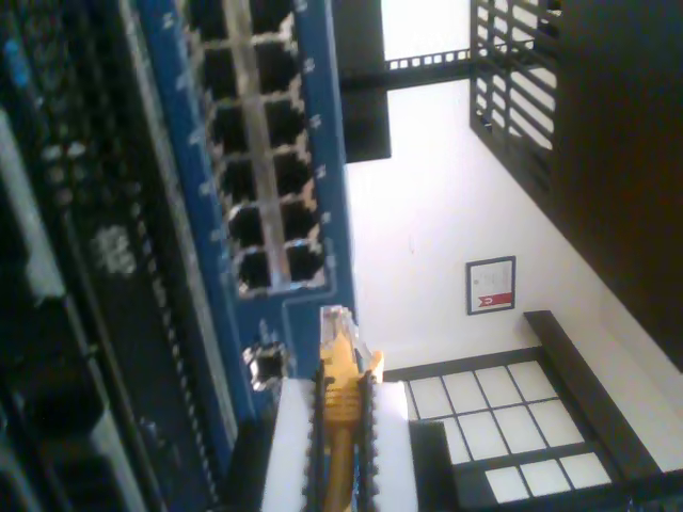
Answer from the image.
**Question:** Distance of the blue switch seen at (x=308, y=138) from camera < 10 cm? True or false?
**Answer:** false

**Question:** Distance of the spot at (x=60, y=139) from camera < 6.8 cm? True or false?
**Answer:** false

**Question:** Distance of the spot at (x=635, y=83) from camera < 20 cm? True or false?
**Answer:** false

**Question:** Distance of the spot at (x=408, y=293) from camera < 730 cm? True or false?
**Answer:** true

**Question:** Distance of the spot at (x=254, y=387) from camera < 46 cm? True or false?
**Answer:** true

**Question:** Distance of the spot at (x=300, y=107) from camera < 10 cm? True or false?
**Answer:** false

